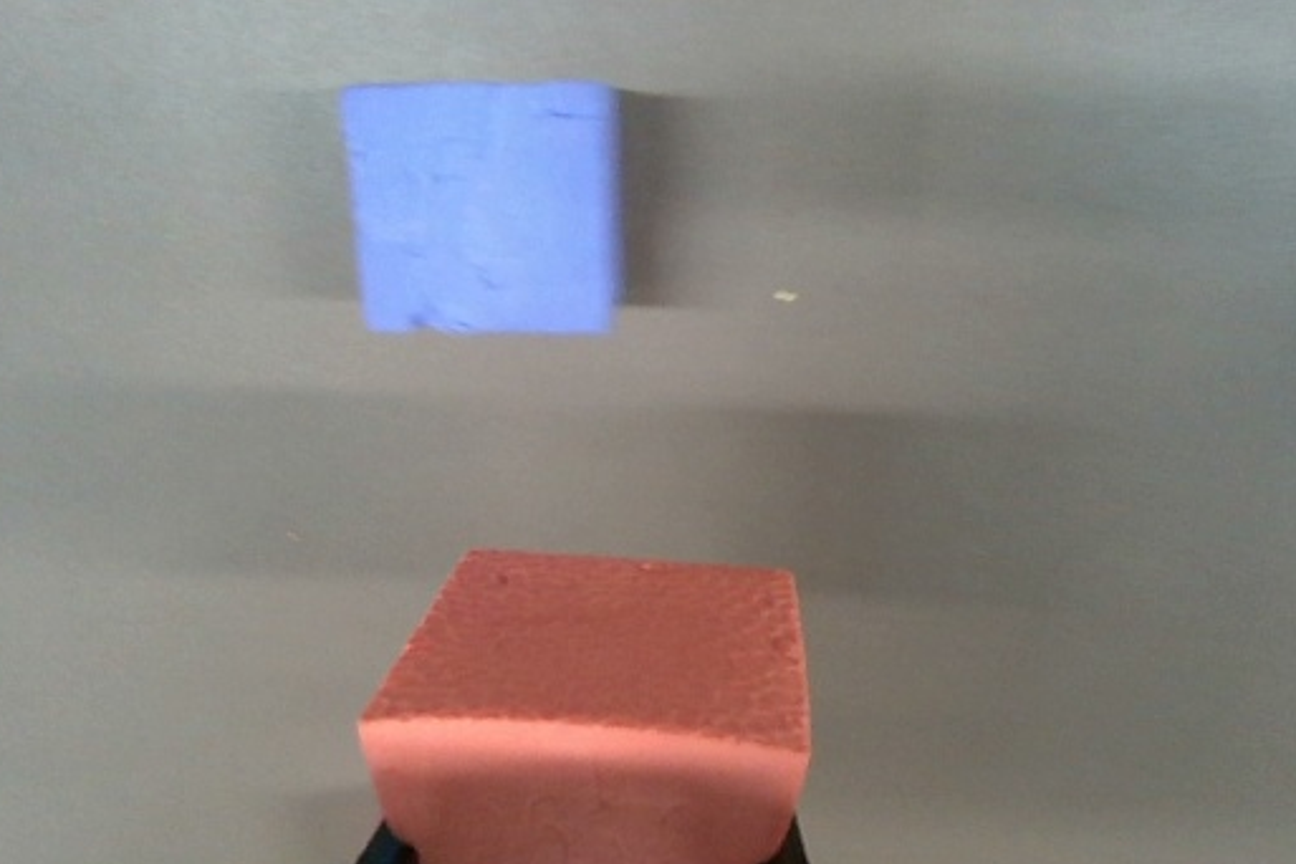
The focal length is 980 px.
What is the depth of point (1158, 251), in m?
0.288
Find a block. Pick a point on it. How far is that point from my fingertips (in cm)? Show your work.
Where the fingertips would meet: pixel (595, 863), depth ≈ 16.4 cm
Block: pixel (483, 180), depth ≈ 23.1 cm
Forward = object depth - fingertip depth = 23.1 - 16.4 = 6.7 cm
Right of the fingertips ≈ -3.1 cm
Down from the fingertips ≈ -13.6 cm
Straight-line distance = √(forward² + right² + down²) = √(6.7² + (-3.1)² + (-13.6)²) = 15.5 cm
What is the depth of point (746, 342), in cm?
30.2
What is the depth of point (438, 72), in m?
0.273
